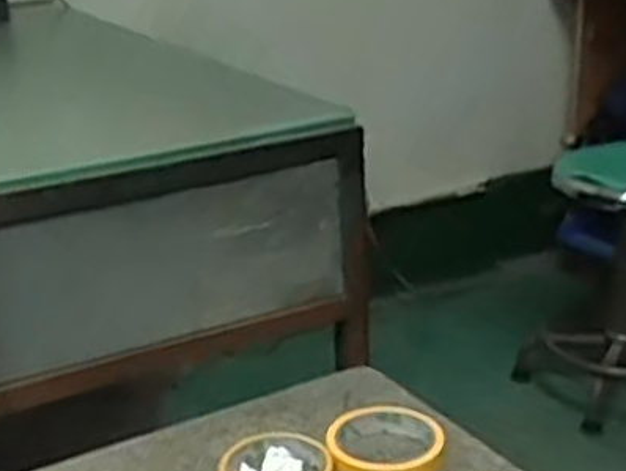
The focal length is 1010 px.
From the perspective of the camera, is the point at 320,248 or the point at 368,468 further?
the point at 320,248

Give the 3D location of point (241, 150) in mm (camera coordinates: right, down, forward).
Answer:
(-59, -70, 832)

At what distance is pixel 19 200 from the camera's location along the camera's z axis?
0.748 meters

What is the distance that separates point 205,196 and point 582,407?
1.265 meters

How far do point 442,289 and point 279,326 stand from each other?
1651mm

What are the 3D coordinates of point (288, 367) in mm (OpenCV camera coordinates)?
(-24, 131, 997)

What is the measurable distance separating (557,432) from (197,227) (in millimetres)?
1105

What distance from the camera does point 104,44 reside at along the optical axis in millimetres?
1441

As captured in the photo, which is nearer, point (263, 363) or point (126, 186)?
point (126, 186)

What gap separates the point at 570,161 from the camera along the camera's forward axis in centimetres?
191.4

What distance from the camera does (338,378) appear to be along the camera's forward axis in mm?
913

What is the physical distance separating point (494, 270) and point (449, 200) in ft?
0.833

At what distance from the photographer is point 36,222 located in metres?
0.776

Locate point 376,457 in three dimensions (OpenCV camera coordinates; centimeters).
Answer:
(5.2, 18.0, 81.0)

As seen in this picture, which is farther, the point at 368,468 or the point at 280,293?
the point at 280,293

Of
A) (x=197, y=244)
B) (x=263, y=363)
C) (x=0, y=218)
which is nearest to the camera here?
(x=0, y=218)

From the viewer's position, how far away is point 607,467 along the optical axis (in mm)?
1657

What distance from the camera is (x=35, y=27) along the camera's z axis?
1.503 meters

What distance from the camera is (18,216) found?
761 mm

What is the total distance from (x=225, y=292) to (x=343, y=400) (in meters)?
0.146

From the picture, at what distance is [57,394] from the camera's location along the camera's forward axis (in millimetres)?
795

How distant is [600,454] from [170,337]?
42.60 inches

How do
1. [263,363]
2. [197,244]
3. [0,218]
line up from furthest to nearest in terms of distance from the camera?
[263,363] > [197,244] > [0,218]
